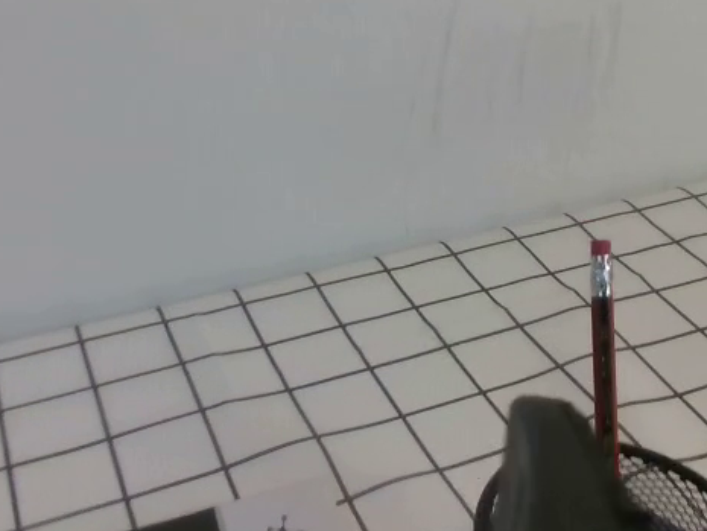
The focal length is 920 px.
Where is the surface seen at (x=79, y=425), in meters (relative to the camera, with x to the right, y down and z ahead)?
(-0.134, 0.078, 0.447)

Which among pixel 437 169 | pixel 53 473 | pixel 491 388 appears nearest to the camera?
pixel 53 473

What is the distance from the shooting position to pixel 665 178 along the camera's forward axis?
65.7 centimetres

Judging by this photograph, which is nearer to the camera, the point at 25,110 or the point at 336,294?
the point at 25,110

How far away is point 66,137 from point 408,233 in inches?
8.90

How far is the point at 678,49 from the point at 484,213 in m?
0.15

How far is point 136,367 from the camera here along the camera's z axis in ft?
1.59

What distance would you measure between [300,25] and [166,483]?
0.762 feet

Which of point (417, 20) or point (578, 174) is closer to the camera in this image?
point (417, 20)

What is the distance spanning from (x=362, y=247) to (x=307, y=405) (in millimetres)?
136

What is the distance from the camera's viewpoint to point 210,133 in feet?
1.56

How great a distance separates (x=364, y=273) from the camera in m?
0.57

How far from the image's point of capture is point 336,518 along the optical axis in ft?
1.33

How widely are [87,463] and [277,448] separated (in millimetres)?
89

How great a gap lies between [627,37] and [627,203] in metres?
0.13

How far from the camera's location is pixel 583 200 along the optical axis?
63.3cm

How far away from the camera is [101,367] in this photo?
1.589ft

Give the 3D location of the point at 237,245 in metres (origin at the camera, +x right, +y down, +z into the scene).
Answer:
(-0.067, -0.011, 0.529)

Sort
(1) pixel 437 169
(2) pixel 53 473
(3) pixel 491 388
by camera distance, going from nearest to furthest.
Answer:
(2) pixel 53 473 → (3) pixel 491 388 → (1) pixel 437 169

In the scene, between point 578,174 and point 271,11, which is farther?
point 578,174

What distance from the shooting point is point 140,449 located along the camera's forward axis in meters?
0.43

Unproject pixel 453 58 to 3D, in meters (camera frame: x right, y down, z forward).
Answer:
(0.055, -0.115, 0.516)

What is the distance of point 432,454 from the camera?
1.453ft
